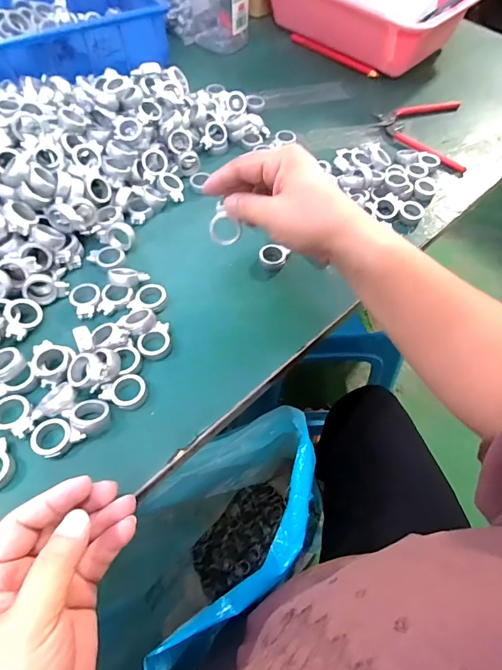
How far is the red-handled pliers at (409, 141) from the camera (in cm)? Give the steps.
Opposite edges: (376, 116), (465, 171)
Real size across the view ≈ 13.5 cm
Size in pixels = √((465 − 376)² + (171 − 116)²) = 105 px
Focal length ≈ 390 px
Depth = focal length × real size / size in pixels = 390 × 13.5 / 105 = 50.1 cm
